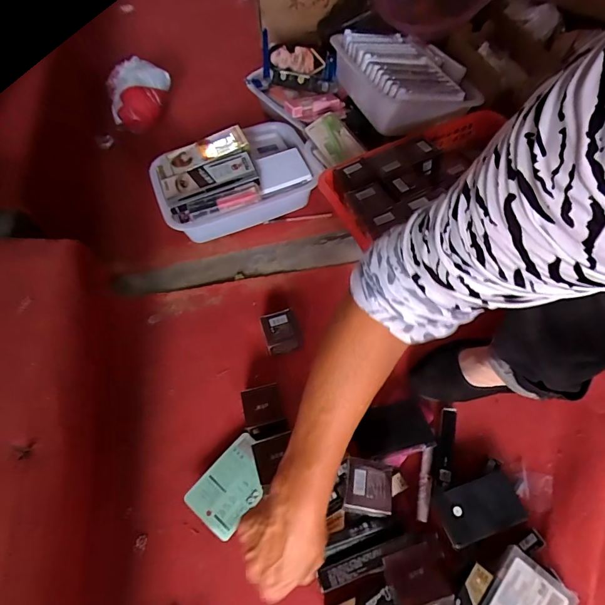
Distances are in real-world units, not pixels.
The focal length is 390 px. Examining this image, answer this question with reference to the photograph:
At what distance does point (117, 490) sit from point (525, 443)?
538 millimetres

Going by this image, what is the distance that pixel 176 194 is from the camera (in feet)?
2.209

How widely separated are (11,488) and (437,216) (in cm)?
44.7

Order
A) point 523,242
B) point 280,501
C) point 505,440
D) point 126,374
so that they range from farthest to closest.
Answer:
point 126,374 > point 505,440 > point 280,501 > point 523,242

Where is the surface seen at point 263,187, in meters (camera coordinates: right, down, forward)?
(-0.067, -0.201, 0.684)

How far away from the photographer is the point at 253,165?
0.692 m

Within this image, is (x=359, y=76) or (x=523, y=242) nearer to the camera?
(x=523, y=242)

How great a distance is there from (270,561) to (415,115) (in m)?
0.657

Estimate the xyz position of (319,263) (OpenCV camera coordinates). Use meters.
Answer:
(0.030, -0.067, 0.684)

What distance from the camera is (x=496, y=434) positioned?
0.531 meters

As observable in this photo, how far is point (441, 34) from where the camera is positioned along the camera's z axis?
78.3 centimetres

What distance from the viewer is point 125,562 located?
0.468 m

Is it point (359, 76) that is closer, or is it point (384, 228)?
point (384, 228)

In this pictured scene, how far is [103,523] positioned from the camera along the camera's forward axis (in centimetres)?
47.2

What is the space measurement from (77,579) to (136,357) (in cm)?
28.0

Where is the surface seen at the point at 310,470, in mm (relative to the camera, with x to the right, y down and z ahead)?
(6, 137, 319)

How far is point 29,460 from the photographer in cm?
39.0

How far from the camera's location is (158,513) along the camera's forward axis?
1.635 feet

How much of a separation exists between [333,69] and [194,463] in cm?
78.7

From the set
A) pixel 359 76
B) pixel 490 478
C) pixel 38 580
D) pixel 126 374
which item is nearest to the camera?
pixel 38 580

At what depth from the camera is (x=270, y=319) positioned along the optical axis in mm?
595

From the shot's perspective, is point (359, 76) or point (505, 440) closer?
point (505, 440)

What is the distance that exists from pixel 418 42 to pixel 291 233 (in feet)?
1.507
